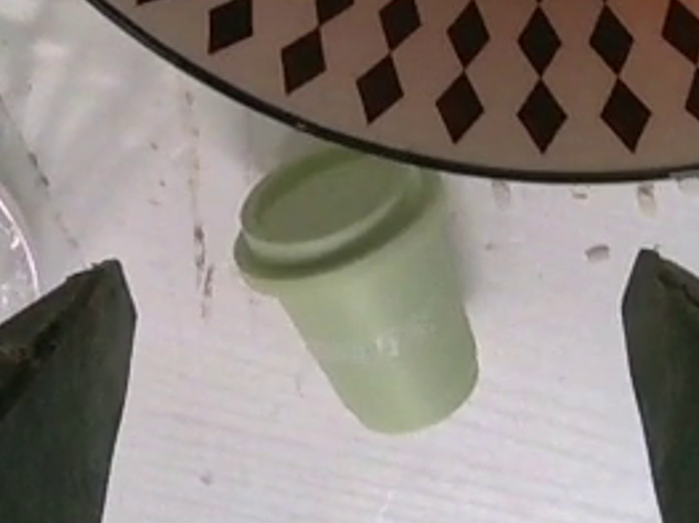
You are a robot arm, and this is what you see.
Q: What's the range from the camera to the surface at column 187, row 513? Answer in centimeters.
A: Approximately 21.3 cm.
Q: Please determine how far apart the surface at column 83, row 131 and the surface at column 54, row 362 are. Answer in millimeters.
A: Roughly 80 mm.
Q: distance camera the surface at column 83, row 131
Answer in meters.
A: 0.182 m from the camera.
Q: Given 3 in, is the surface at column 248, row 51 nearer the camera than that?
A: no
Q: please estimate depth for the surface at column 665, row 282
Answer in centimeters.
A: Approximately 12.9 cm.
